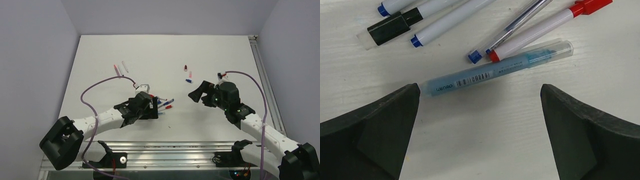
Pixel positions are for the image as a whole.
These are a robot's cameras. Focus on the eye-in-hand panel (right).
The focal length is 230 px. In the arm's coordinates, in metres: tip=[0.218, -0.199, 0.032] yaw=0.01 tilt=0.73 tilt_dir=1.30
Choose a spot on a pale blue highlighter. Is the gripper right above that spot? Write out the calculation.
Pale blue highlighter: pixel (495, 69)
Spot straight below the gripper: (475, 82)
Gap right in the picture ~ 0.015 m
Gap up in the picture ~ 0.009 m
Picture right, in the arm's axes = (cos(yaw), sin(yaw)) = (cos(0.01), sin(0.01)) = (1.000, 0.010)
Picture up, in the arm's axes = (-sin(yaw), cos(yaw)) = (-0.010, 1.000)
Move = gap right * picture right + gap up * picture up = 0.015 * (1.000, 0.010) + 0.009 * (-0.010, 1.000) = (0.015, 0.009) m
New position = tip + move = (0.218, -0.199) + (0.015, 0.009) = (0.233, -0.190) m
Length of the move = sqrt(0.015**2 + 0.009**2) = 0.017 m
Lined up (within 0.02 m)? 0.017 < 0.02, so yes
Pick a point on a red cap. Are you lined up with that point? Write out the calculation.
Red cap: pixel (593, 2)
Spot straight below the gripper: (475, 82)
Gap right in the picture ~ 0.090 m
Gap up in the picture ~ 0.058 m
Picture right, in the arm's axes = (cos(yaw), sin(yaw)) = (cos(0.01), sin(0.01)) = (1.000, 0.010)
Picture up, in the arm's axes = (-sin(yaw), cos(yaw)) = (-0.010, 1.000)
Move = gap right * picture right + gap up * picture up = 0.090 * (1.000, 0.010) + 0.058 * (-0.010, 1.000) = (0.089, 0.059) m
New position = tip + move = (0.218, -0.199) + (0.089, 0.059) = (0.307, -0.140) m
Length of the move = sqrt(0.089**2 + 0.059**2) = 0.107 m
Lined up (within 0.02 m)? 0.107 >= 0.02, so no
